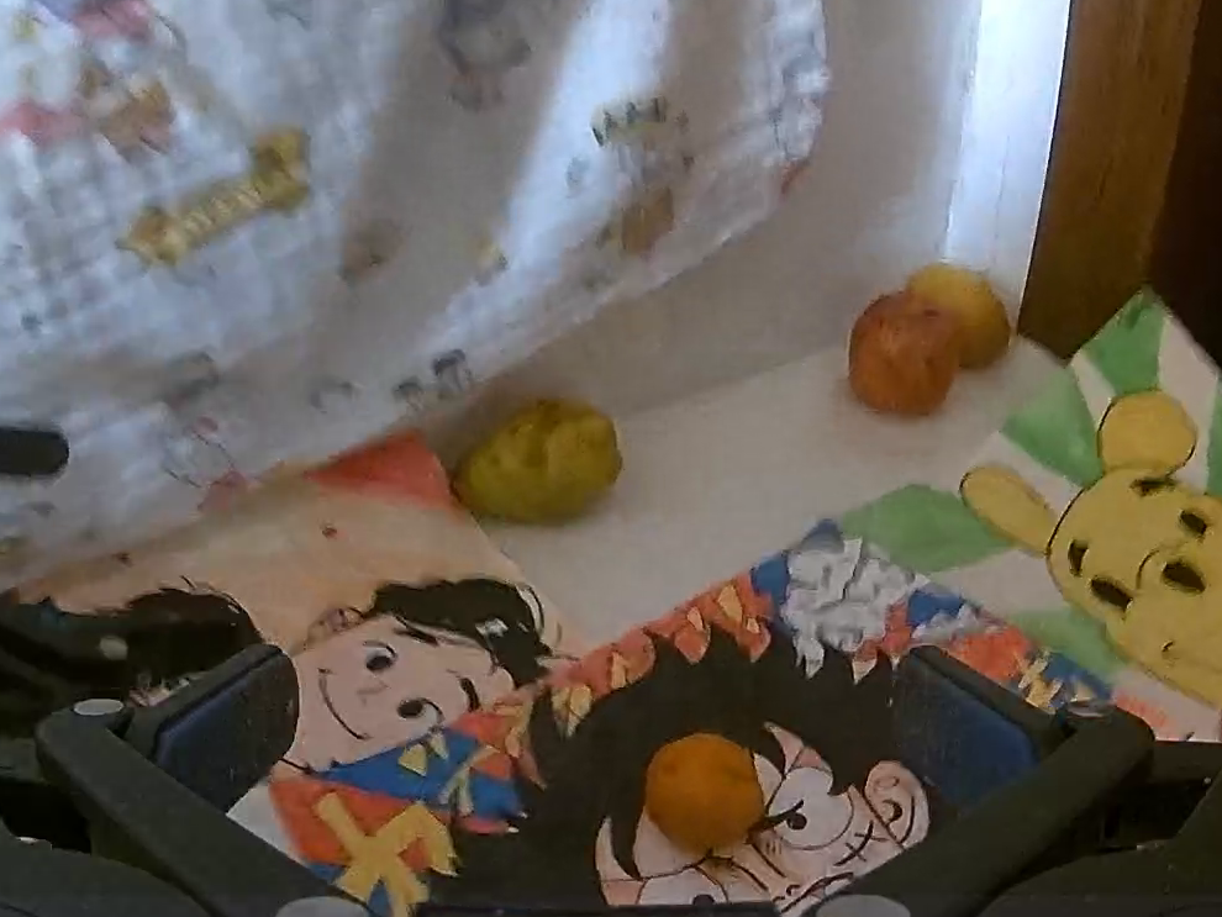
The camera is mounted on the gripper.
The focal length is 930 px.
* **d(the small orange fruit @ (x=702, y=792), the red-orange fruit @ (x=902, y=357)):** 27.4 cm.
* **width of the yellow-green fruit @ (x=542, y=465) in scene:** 6.8 cm.
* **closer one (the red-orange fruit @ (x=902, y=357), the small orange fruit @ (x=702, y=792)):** The small orange fruit.
